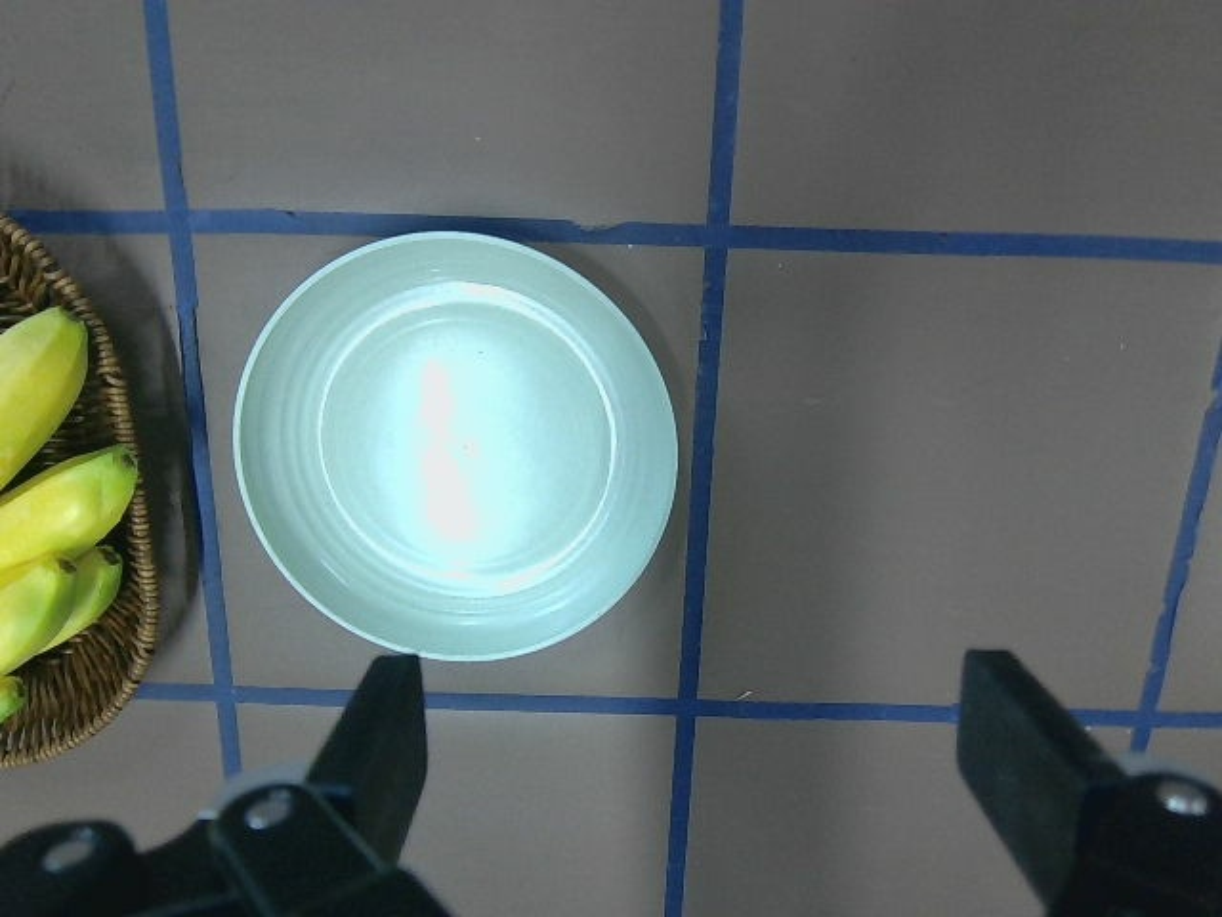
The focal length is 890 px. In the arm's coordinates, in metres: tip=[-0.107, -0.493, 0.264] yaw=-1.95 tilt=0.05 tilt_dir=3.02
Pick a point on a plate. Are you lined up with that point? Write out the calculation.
Plate: pixel (455, 449)
Going straight down, the gripper lands at: (656, 402)
Offset right in the picture ≈ -0.093 m
Offset up in the picture ≈ -0.024 m
Picture right, in the arm's axes = (cos(yaw), sin(yaw)) = (cos(-1.95), sin(-1.95)) = (-0.370, -0.929)
Picture up, in the arm's axes = (-sin(yaw), cos(yaw)) = (0.929, -0.370)
Move = offset right × picture right + offset up × picture up = -0.093 × (-0.370, -0.929) + (-0.024) × (0.929, -0.370) = (0.012, 0.095) m
Goal = tip + move = (-0.107, -0.493) + (0.012, 0.095) = (-0.095, -0.398) m
Distance to move = √(0.012² + 0.095²) = 0.096 m
Lined up (within 0.02 m)? 0.096 ≥ 0.02, so no
